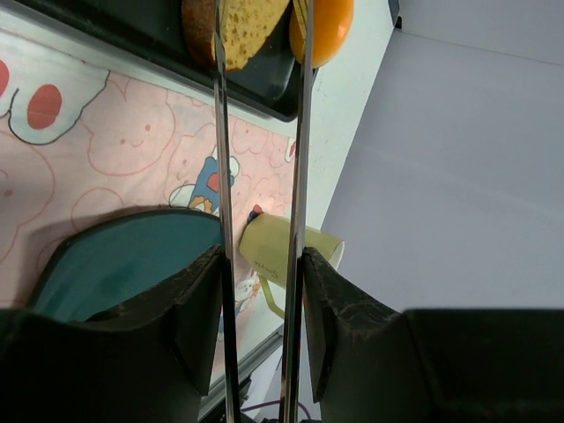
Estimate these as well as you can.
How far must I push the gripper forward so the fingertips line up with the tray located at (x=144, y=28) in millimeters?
126 mm.
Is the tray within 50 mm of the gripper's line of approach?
No.
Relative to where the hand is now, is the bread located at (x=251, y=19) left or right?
Left.
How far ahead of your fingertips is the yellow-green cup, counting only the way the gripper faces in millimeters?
152 mm.
